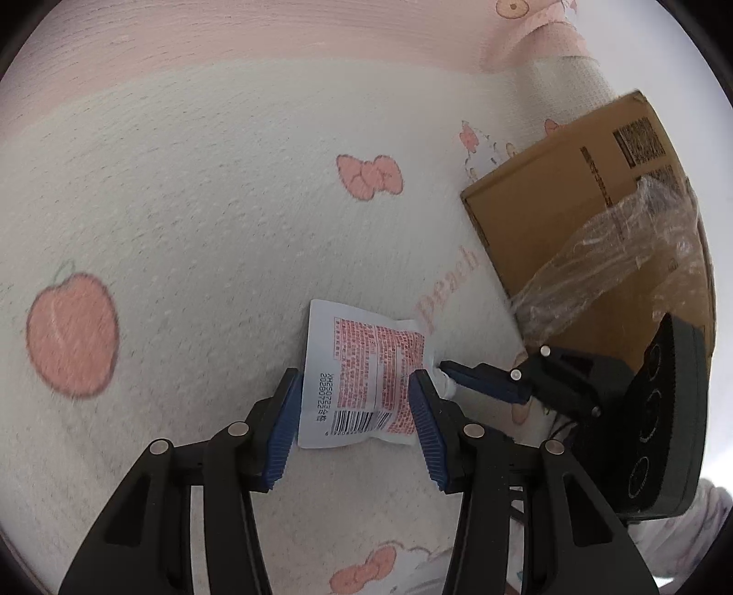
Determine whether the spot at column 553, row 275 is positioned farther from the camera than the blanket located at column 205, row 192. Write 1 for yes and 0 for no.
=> 1
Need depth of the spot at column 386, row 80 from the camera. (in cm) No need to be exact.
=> 21 cm
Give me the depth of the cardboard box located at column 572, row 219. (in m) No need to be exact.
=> 0.15 m
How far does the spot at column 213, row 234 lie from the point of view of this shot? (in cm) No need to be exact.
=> 11 cm
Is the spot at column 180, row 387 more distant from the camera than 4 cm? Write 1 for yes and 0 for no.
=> 1
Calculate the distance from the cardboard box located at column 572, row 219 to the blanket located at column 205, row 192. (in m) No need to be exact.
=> 0.22 m
